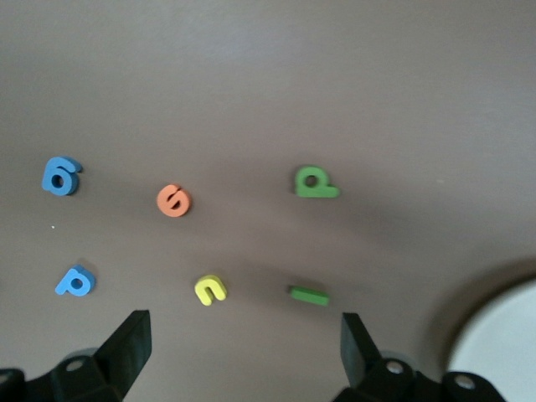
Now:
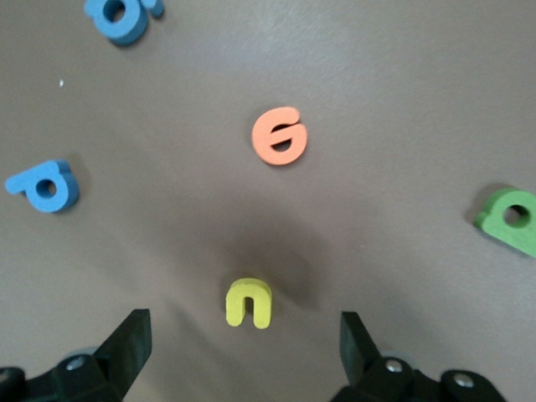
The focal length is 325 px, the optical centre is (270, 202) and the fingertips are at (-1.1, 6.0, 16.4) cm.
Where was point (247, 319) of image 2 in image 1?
[214, 297]
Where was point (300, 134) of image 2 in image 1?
[182, 195]
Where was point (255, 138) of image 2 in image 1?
[161, 208]
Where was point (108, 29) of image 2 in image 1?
[60, 192]
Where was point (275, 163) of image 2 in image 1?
[178, 216]
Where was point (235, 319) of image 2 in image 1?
[207, 301]
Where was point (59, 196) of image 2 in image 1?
[85, 284]
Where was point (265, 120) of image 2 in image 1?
[161, 197]
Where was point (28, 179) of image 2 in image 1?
[65, 283]
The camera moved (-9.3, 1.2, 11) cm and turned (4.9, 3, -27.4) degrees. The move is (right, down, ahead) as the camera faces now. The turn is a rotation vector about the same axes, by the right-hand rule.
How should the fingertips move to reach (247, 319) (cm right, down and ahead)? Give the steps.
In image 1: (214, 297)
Lens distortion: small
With the camera's turn undone = (214, 297) rotated by (-4.9, -3, 27.4) degrees = (150, 286)
Shift in x = 150 - 247 = -97 px
Pixels from centre = 150 - 270 = -120 px
Depth = (focal length × move right - pixels from centre × move ahead) / shift = (325 × (-9.3) - (-120) × 11) / (-97) = (-3022.5 - (-1320)) / (-97) = -1702.5 / (-97) = 17.6 cm
Right of the camera = (x - centre x) × depth / focal length = (247 - 270) × 17.6 / 325 = -1.2 cm
Down from the camera = (y - centre y) × depth / focal length = (319 - 202) × 17.6 / 325 = 6.3 cm
Offset = (right, down, depth) - fingertips = (-1.2, 6.3, 17.6) - (-1.1, 6.0, 16.4) = (-0.1, 0.3, 1.2) cm
Between the fingers? maybe
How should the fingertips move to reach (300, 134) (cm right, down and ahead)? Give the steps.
In image 1: (182, 195)
Lens distortion: small
With the camera's turn undone = (182, 195) rotated by (-4.9, -3, 27.4) degrees = (171, 178)
Shift in x = 171 - 300 = -129 px
Pixels from centre = 171 - 270 = -99 px
Depth = (focal length × move right - pixels from centre × move ahead) / shift = (325 × (-9.3) - (-99) × 11) / (-129) = (-3022.5 - (-1089)) / (-129) = -1933.5 / (-129) = 15.0 cm
Right of the camera = (x - centre x) × depth / focal length = (300 - 270) × 15.0 / 325 = 1.4 cm
Down from the camera = (y - centre y) × depth / focal length = (134 - 202) × 15.0 / 325 = -3.1 cm
Offset = (right, down, depth) - fingertips = (1.4, -3.1, 15.0) - (-1.1, 6.0, 16.4) = (2.5, -9.1, -1.4) cm
Between the fingers? no
